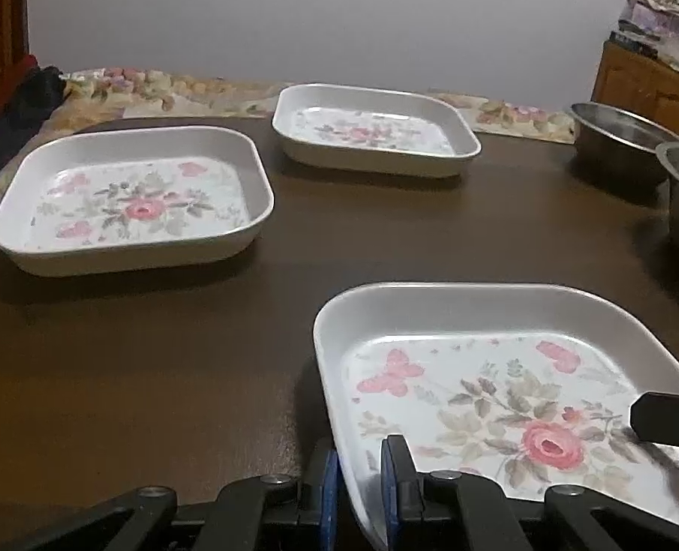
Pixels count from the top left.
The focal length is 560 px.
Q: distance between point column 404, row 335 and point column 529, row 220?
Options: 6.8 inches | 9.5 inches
6.8 inches

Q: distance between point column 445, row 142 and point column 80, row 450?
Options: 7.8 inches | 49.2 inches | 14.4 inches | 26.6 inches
14.4 inches

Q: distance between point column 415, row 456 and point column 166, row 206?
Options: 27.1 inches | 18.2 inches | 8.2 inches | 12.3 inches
8.2 inches

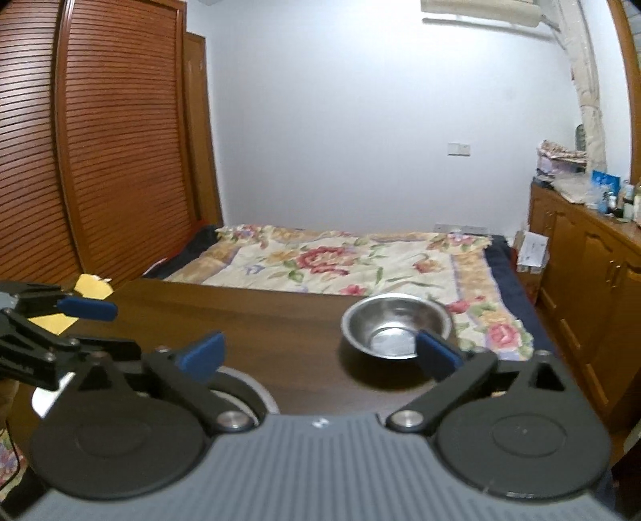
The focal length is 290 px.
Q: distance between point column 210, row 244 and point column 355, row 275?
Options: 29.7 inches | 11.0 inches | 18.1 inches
29.7 inches

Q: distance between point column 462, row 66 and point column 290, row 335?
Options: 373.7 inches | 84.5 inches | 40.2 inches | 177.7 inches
84.5 inches

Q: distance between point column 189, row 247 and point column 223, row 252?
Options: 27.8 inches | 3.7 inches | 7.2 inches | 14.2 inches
7.2 inches

